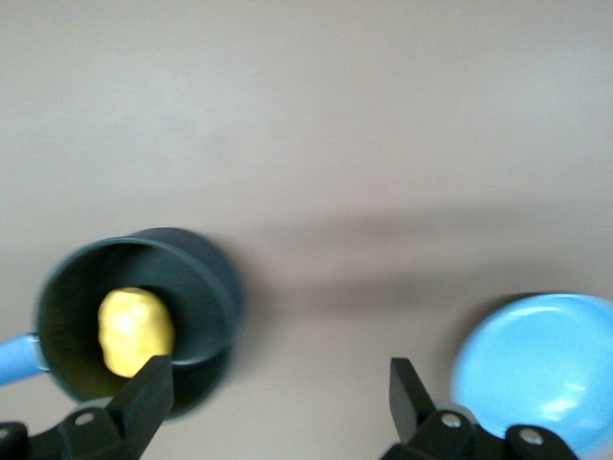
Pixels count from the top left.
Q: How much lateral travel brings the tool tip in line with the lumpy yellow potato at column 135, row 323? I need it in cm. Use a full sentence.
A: The left/right displacement of the lumpy yellow potato at column 135, row 323 relative to the tool tip is 15.3cm left.
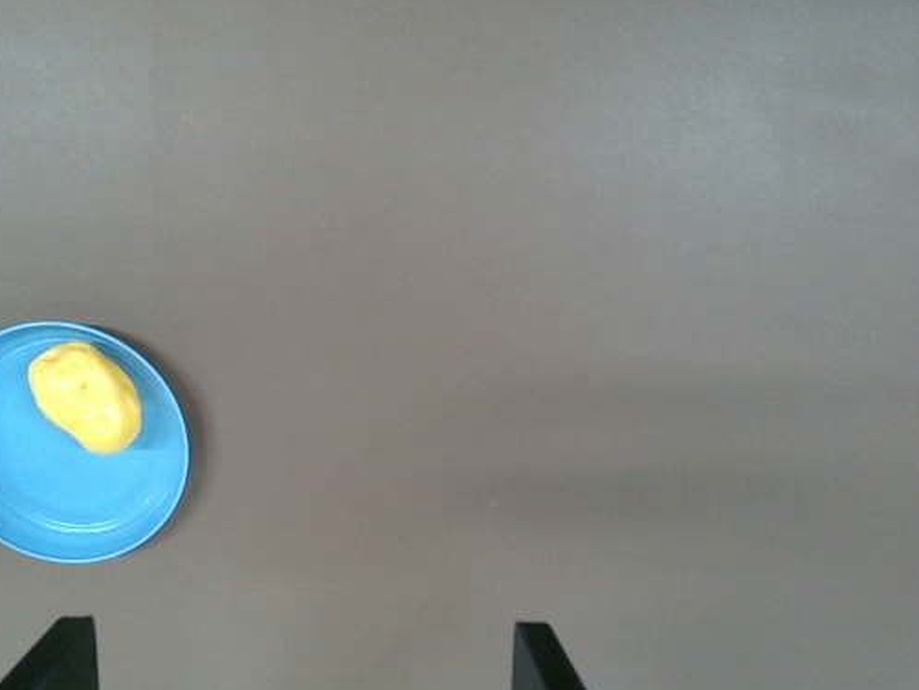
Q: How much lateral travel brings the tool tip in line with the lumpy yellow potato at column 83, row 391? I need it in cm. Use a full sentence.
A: The left/right displacement of the lumpy yellow potato at column 83, row 391 relative to the tool tip is 18.5cm left.
